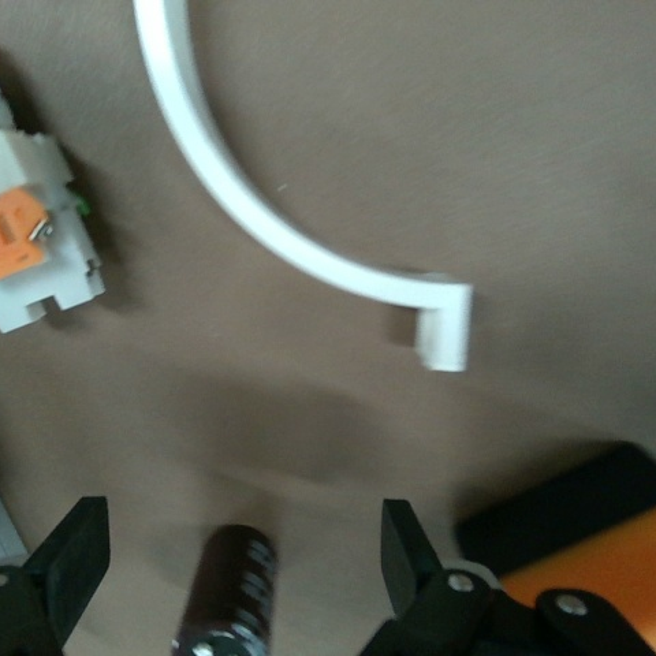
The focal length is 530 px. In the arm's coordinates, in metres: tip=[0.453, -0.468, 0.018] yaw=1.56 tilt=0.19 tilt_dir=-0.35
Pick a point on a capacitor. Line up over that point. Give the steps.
Capacitor: at (228, 608)
Where the gripper would land: (253, 490)
Gap right in the image ~ -0.005 m
Gap up in the image ~ -0.019 m
Image right, in the arm's axes = (cos(yaw), sin(yaw)) = (cos(1.56), sin(1.56)) = (0.011, 1.000)
Image up, in the arm's axes = (-sin(yaw), cos(yaw)) = (-1.000, 0.011)
Move = gap right * image right + gap up * image up = -0.005 * (0.011, 1.000) + (-0.019) * (-1.000, 0.011) = (0.019, -0.005) m
New position = tip + move = (0.453, -0.468) + (0.019, -0.005) = (0.472, -0.473) m
Distance to move = sqrt(0.019**2 + (-0.005)**2) = 0.01965 m
Lined up before the move (within 0.02 m)? 0.01965 < 0.02, so yes
